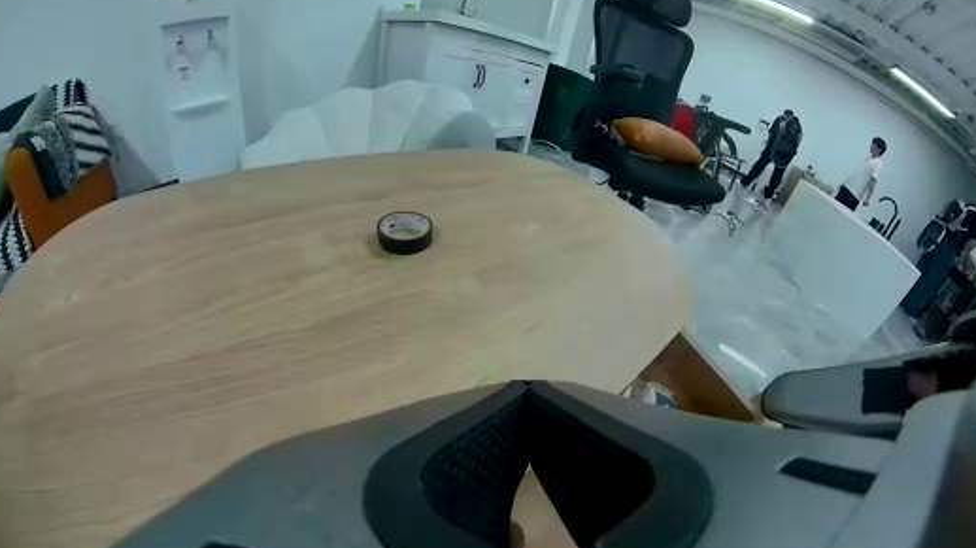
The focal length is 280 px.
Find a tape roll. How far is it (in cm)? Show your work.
Location: (406, 231)
Opposite edges: (378, 233), (431, 233)
Span in the image = 431 - 378 = 53 px
Physical span ≈ 5.3 cm
Depth = focal length × physical span / span in the image = 280 × 5.3 / 53 = 28.0 cm
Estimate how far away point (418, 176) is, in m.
0.411
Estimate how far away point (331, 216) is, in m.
0.287
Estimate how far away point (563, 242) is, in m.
0.354
